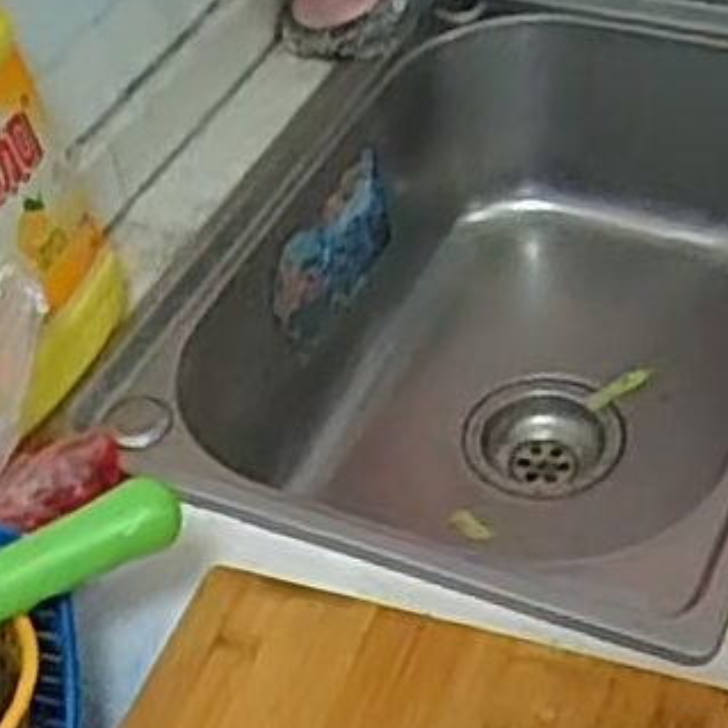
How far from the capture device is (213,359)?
91.0 centimetres

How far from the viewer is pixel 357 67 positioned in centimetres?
96.8

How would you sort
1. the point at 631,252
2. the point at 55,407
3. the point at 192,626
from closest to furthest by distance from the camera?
the point at 192,626 → the point at 55,407 → the point at 631,252

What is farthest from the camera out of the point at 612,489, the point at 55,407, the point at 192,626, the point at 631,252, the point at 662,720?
the point at 631,252

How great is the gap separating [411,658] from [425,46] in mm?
509

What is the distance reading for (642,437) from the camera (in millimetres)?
947

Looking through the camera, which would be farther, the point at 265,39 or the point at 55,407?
the point at 265,39

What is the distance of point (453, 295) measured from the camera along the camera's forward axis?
108.2 cm

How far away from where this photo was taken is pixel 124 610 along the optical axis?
2.187 feet

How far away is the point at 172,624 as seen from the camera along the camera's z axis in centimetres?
64.8

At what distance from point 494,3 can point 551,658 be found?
0.539 metres

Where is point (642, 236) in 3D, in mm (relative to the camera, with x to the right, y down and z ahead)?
(205, -93, 1051)

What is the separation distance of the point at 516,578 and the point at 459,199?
490mm

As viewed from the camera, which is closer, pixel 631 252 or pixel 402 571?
pixel 402 571

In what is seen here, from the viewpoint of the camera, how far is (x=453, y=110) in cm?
103.7

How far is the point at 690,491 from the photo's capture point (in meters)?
0.906

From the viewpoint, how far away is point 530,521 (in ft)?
2.981

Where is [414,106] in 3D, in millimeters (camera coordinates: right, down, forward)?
(36, -183, 1032)

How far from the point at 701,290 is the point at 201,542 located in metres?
0.518

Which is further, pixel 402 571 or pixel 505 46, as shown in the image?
pixel 505 46

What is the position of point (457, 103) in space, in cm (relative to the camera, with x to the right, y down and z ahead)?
(6.7, -18.5, 103.4)

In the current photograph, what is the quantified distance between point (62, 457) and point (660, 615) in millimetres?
300

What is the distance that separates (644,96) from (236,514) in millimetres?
467
